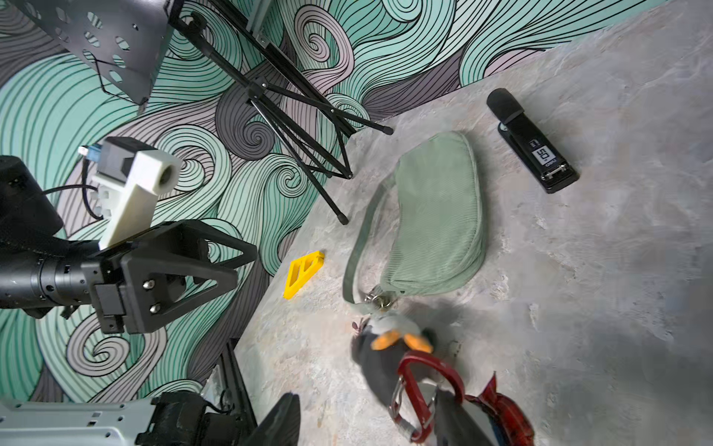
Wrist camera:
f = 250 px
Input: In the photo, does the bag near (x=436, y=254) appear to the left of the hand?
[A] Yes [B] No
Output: [B] No
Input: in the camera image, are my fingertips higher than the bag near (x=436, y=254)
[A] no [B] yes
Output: [A] no
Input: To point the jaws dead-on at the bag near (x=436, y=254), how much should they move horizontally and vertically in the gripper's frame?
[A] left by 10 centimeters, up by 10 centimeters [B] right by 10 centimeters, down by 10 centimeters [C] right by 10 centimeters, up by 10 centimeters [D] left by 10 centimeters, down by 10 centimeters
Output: [B] right by 10 centimeters, down by 10 centimeters
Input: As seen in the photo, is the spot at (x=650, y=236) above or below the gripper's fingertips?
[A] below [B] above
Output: [B] above
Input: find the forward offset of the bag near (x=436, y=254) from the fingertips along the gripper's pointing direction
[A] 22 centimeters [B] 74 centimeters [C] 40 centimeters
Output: [A] 22 centimeters
